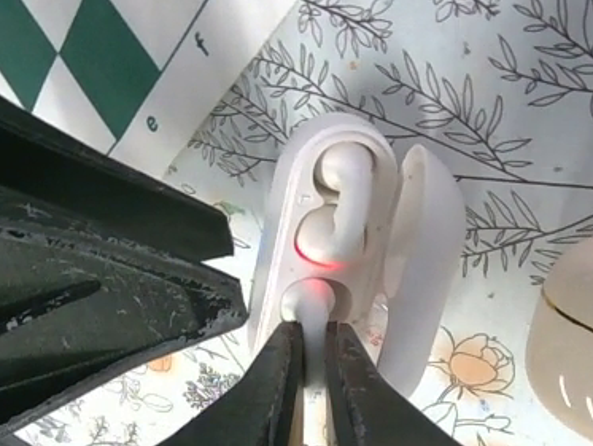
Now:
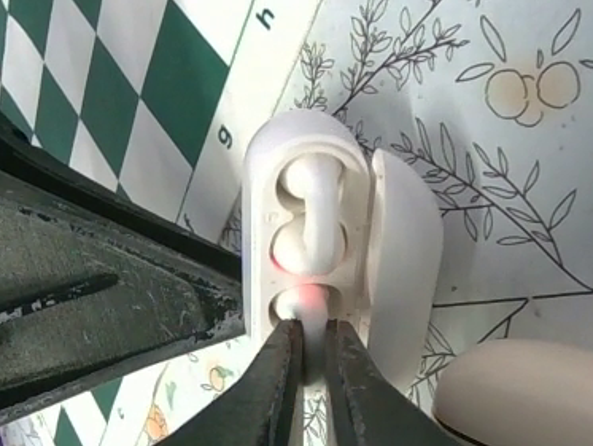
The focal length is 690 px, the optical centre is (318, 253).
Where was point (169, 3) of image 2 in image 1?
out of view
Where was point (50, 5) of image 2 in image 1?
out of view
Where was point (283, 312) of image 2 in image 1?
moved
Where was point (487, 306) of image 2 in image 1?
out of view
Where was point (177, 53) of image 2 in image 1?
out of view
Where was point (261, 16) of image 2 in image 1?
out of view
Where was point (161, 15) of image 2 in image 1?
out of view
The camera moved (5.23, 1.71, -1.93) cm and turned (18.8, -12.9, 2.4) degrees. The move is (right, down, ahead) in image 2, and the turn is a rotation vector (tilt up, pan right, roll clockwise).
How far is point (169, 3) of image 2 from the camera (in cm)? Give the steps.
Match in image 1: out of view, so can't triangulate
Estimated depth ≈ 20.5 cm
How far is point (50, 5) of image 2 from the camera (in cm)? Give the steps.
Match in image 1: out of view, so can't triangulate
Estimated depth ≈ 26.8 cm
